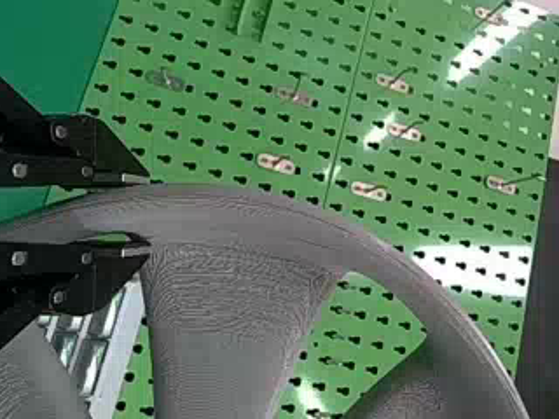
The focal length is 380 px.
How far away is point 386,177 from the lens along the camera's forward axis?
0.769 metres

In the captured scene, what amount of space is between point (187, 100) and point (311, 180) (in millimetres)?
285

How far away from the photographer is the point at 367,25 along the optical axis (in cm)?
80.5

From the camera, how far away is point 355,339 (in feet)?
2.390

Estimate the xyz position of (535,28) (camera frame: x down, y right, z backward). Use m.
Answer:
(-0.436, 0.616, -0.870)

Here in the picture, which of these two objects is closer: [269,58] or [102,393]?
[102,393]

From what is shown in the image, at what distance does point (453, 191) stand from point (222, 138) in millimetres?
493

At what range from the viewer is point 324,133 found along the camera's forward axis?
2.503ft

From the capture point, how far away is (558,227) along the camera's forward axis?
87.2cm

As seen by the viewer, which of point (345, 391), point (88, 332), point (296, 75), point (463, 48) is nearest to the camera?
point (88, 332)

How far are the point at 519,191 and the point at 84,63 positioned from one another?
91.4 cm

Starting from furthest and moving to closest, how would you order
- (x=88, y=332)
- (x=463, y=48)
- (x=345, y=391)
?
1. (x=463, y=48)
2. (x=345, y=391)
3. (x=88, y=332)

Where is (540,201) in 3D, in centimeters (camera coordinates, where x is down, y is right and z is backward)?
(-1.8, 58.7, -81.1)

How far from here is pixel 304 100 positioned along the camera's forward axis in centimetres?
76.6

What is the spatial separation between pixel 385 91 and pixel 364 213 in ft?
0.882

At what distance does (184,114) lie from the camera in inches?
29.23

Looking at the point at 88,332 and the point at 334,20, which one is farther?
the point at 334,20

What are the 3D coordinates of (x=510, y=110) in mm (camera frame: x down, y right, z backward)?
(-225, 529, -828)

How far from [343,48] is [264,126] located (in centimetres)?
24.5

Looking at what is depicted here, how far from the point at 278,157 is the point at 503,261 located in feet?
1.736

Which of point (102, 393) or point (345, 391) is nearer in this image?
point (102, 393)

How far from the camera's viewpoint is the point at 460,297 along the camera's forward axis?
758mm

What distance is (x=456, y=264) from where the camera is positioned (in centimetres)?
77.3
